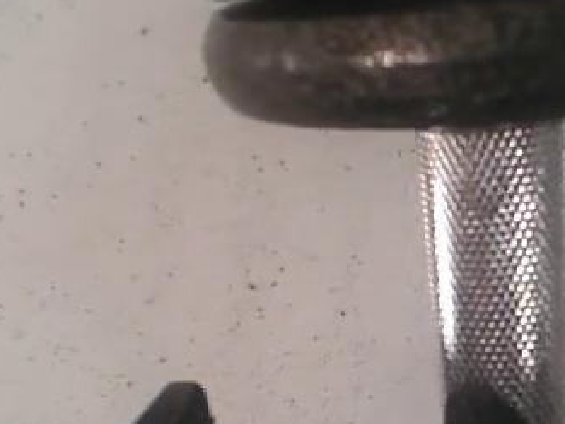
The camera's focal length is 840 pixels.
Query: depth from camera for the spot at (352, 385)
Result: I'd estimate 20.5 centimetres.
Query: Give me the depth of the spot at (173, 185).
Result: The depth is 18.1 centimetres.
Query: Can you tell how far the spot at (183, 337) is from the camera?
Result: 18.7 centimetres or so.
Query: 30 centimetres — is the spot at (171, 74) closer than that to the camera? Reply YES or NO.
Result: YES
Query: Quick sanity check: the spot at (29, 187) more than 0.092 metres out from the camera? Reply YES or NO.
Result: YES
